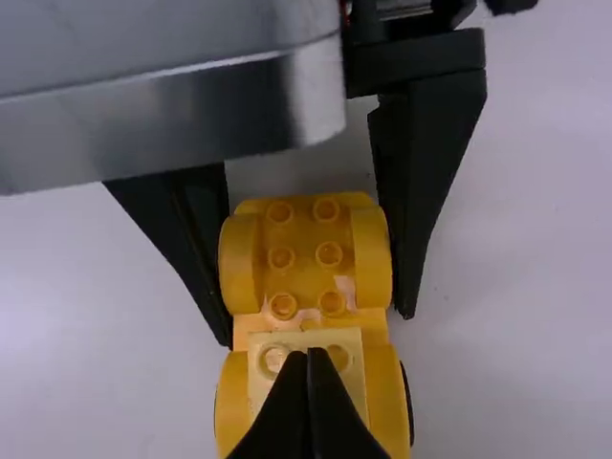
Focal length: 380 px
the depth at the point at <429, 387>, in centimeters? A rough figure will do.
The depth is 13 centimeters.
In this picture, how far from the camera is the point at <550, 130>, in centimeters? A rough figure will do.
The camera is 15 centimeters from the point at <550, 130>.
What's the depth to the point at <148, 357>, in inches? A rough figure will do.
I'd say 6 inches.
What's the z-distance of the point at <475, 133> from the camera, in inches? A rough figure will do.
I'd say 6 inches.
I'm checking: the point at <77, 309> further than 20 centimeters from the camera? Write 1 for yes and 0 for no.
0
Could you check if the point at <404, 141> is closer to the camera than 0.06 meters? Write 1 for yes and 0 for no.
0
